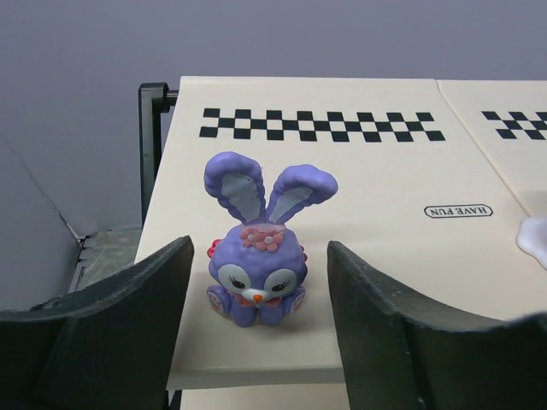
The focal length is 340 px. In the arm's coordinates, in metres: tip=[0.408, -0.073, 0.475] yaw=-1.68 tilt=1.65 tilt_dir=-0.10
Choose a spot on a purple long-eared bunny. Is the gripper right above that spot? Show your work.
Purple long-eared bunny: at (257, 264)
Going straight down, the gripper lands at: (255, 393)
Offset right in the image ≈ 0.000 m
Offset up in the image ≈ -0.021 m (as if seen from straight overhead; perspective puts the point's pixel above the landing spot)
Image right, in the arm's axes = (cos(yaw), sin(yaw)) = (cos(-1.68), sin(-1.68)) = (-0.109, -0.994)
Image up, in the arm's axes = (-sin(yaw), cos(yaw)) = (0.994, -0.109)
Move = offset right × image right + offset up × image up = 0.000 × (-0.109, -0.994) + (-0.021) × (0.994, -0.109) = (-0.021, 0.002) m
New position = tip + move = (0.408, -0.073) + (-0.021, 0.002) = (0.387, -0.071) m
Distance to move = √((-0.021)² + 0.002²) = 0.021 m
Lined up (within 0.02 m)? 0.021 ≥ 0.02, so no
